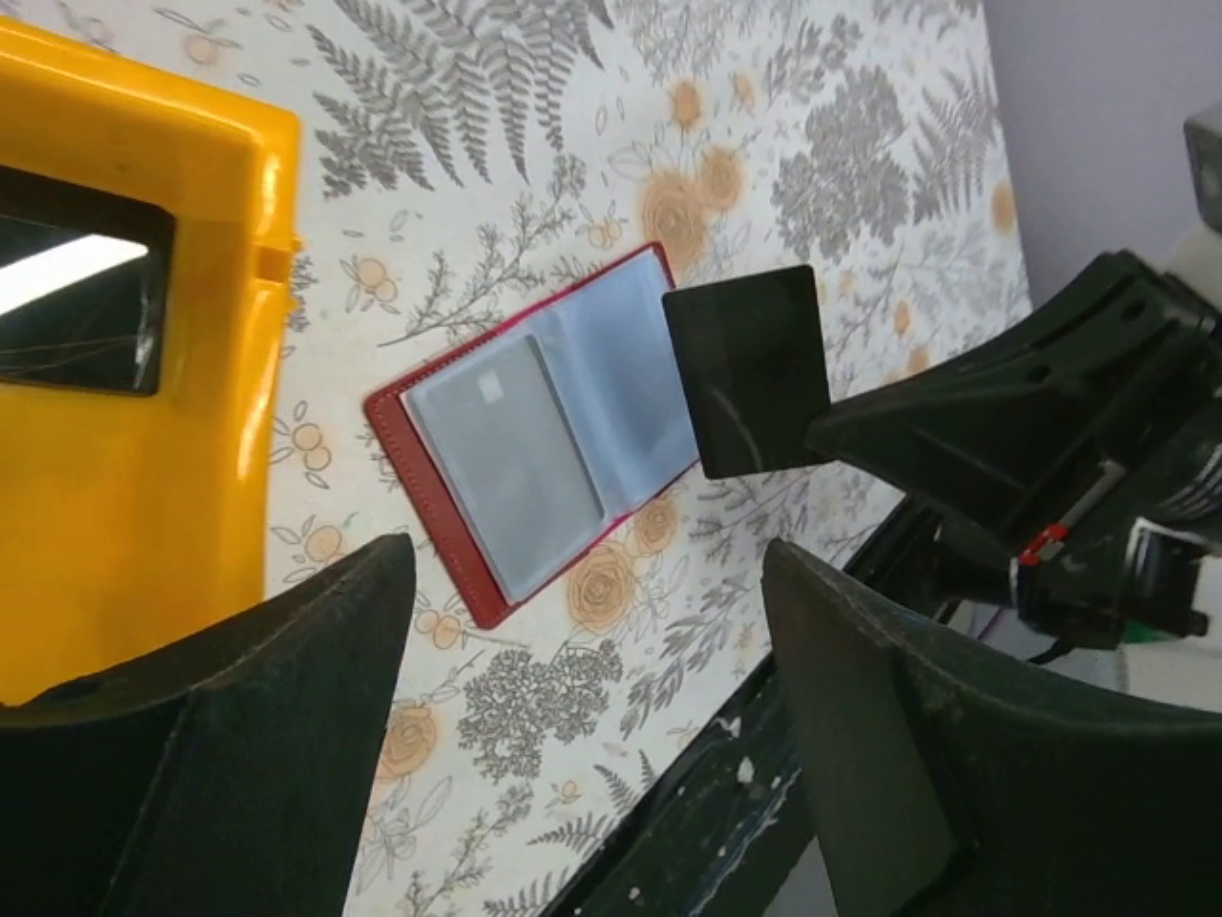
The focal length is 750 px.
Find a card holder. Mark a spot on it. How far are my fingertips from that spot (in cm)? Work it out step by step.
Where the fingertips would meet: pixel (587, 556), depth ≈ 14.9 cm
Card holder: pixel (541, 430), depth ≈ 29.7 cm
Ahead = object depth - fingertip depth = 29.7 - 14.9 = 14.8 cm
Right of the fingertips ≈ -2.0 cm
Down from the fingertips ≈ -3.2 cm
Total distance = sqrt(ahead^2 + right^2 + down^2) = sqrt(14.8^2 + (-2.0)^2 + (-3.2)^2) = 15.3 cm
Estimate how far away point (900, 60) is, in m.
0.468
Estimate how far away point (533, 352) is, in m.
0.294
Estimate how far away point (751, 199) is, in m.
0.385
